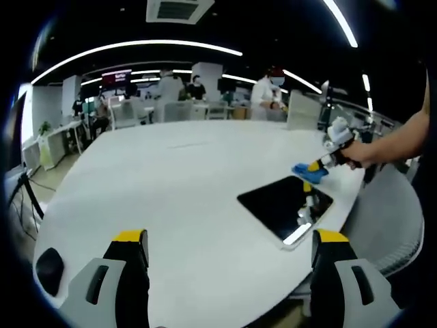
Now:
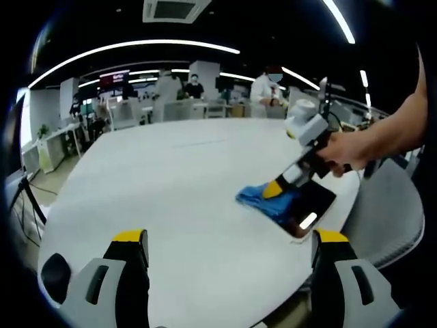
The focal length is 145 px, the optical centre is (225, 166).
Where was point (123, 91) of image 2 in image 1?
[126, 90]
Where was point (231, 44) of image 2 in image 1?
[233, 45]
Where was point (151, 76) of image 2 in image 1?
[154, 76]
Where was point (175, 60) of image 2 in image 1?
[177, 61]
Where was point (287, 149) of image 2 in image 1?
[287, 152]
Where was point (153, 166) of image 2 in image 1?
[153, 166]
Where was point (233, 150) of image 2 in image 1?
[232, 152]
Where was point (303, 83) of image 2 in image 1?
[305, 86]
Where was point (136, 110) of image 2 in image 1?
[138, 110]
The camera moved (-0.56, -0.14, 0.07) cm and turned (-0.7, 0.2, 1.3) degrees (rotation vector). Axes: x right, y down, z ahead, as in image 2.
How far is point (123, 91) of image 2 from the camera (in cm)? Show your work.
Match in image 1: (126, 90)
Lens distortion: too large to triangulate
Estimated depth ≈ 170.1 cm
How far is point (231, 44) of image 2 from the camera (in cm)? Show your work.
Match in image 1: (233, 45)
Lens distortion: too large to triangulate
Estimated depth ≈ 315.8 cm
